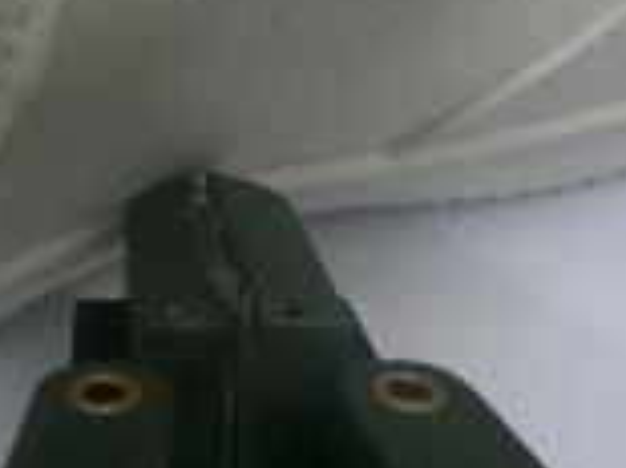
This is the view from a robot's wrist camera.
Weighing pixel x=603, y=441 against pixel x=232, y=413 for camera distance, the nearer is pixel x=232, y=413.
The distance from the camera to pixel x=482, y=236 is 6.2in.
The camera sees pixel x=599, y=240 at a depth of 6.4in.
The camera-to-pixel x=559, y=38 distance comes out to 5.4in.
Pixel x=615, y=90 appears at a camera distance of 6.0in.
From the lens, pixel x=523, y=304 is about 6.2in away.
